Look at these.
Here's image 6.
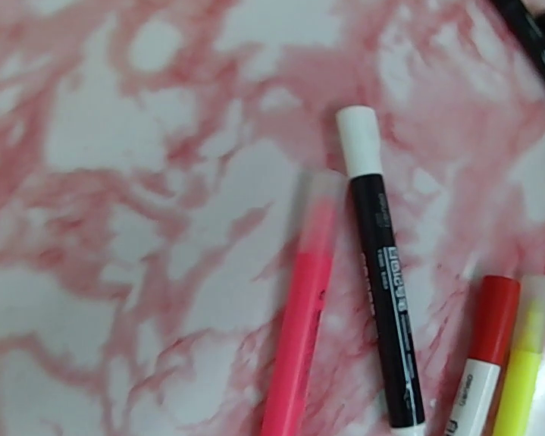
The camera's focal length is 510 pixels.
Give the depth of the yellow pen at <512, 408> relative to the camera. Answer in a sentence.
The distance between the lens and the yellow pen at <512, 408> is 19.4 cm.
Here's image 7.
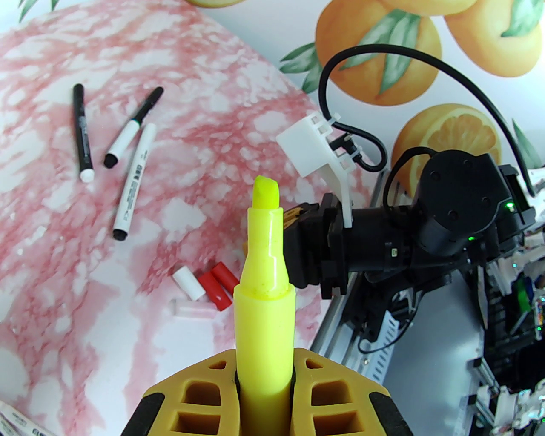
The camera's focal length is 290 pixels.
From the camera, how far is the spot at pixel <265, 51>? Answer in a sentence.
By my estimate, the spot at pixel <265, 51> is 57.8 cm from the camera.
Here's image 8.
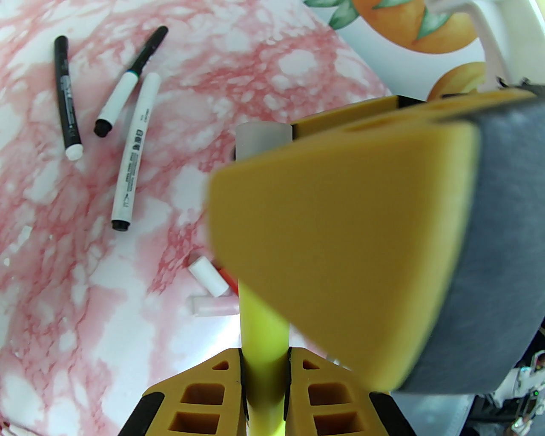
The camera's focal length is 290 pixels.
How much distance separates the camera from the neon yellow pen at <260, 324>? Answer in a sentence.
The camera is separated from the neon yellow pen at <260, 324> by 7.6 cm.
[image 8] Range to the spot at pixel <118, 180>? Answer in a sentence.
From the lens, the spot at pixel <118, 180> is about 19.2 cm away.
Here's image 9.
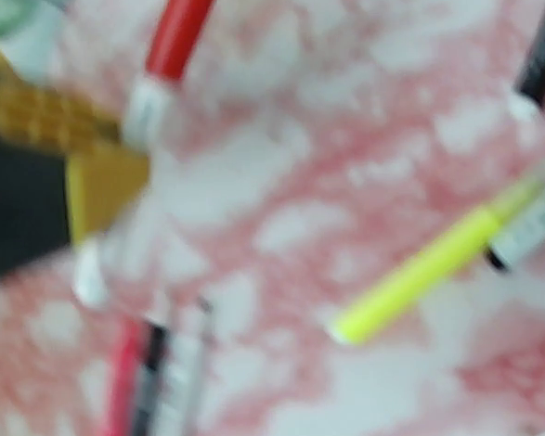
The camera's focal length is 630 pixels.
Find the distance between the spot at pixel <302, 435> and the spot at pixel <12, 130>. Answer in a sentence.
The real-world distance between the spot at pixel <302, 435> and the spot at pixel <12, 130> is approximately 21.0 cm.
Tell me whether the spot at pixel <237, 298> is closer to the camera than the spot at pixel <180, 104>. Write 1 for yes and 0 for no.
1
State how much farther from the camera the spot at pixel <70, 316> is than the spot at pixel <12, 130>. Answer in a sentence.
Along the optical axis, the spot at pixel <70, 316> is offset behind the spot at pixel <12, 130> by 33.3 cm.
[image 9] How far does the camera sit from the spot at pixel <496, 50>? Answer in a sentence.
The spot at pixel <496, 50> is at a depth of 29.3 cm.
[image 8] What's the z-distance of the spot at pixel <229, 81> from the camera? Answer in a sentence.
Measured from the camera, the spot at pixel <229, 81> is 27.8 cm away.
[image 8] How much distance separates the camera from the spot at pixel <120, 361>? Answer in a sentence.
In camera coordinates, the spot at pixel <120, 361> has a depth of 17.2 cm.
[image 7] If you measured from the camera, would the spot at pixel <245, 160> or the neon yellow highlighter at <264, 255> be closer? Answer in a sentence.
In the comparison between the spot at pixel <245, 160> and the neon yellow highlighter at <264, 255>, the closer to the camera is the neon yellow highlighter at <264, 255>.
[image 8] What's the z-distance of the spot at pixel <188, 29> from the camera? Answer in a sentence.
From the lens, the spot at pixel <188, 29> is about 26.7 cm away.
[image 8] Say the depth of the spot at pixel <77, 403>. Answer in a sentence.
Relative to the camera, the spot at pixel <77, 403> sits at a depth of 14.2 cm.
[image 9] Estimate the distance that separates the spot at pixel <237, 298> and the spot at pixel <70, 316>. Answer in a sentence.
The real-world distance between the spot at pixel <237, 298> and the spot at pixel <70, 316> is approximately 21.9 cm.
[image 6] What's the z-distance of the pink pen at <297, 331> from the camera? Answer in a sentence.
The pink pen at <297, 331> lies at roughly 20.1 cm from the camera.
